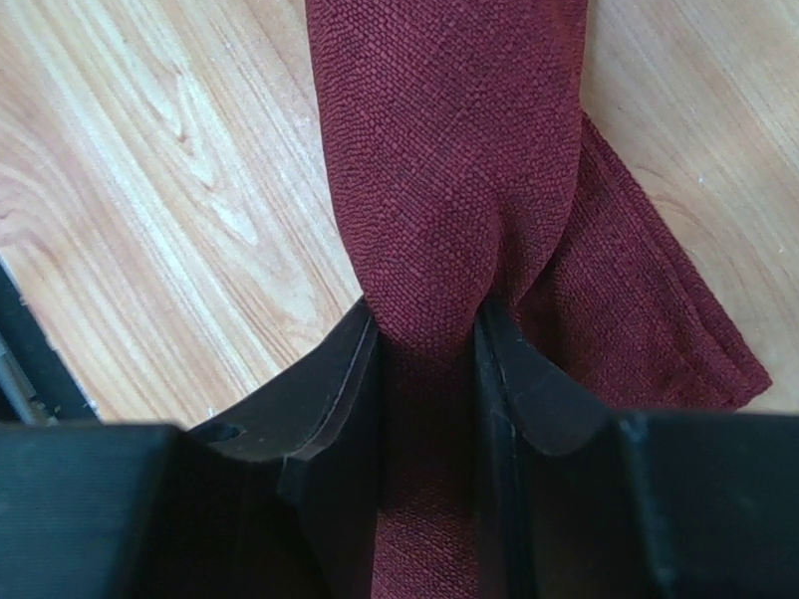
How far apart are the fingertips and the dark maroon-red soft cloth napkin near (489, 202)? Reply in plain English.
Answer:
Distance from the fingertips to the dark maroon-red soft cloth napkin: 1.7 in.
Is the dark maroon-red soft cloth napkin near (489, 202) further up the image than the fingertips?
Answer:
Yes.
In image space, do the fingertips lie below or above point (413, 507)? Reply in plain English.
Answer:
The fingertips appear above point (413, 507) in the photo.
